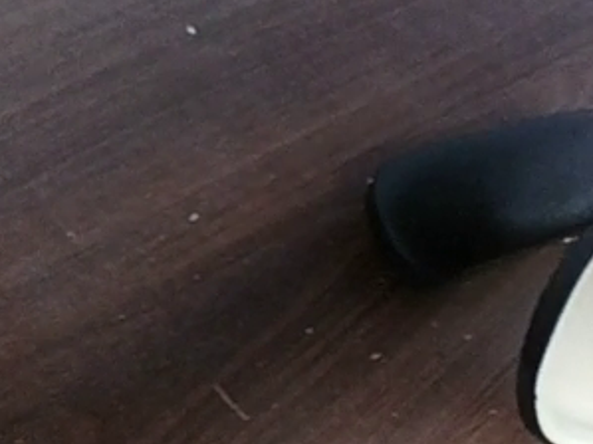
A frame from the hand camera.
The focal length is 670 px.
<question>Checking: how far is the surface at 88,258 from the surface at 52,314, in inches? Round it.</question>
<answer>Roughly 1 in.</answer>
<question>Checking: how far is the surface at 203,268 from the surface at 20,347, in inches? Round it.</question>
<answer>Roughly 3 in.</answer>
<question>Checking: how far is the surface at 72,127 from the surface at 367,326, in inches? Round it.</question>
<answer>Roughly 7 in.</answer>
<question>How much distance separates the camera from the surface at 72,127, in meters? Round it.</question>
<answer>The depth is 0.30 m.</answer>
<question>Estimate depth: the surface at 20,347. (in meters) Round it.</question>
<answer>Approximately 0.25 m.</answer>
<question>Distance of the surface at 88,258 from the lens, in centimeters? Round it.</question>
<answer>It's about 28 cm away.</answer>
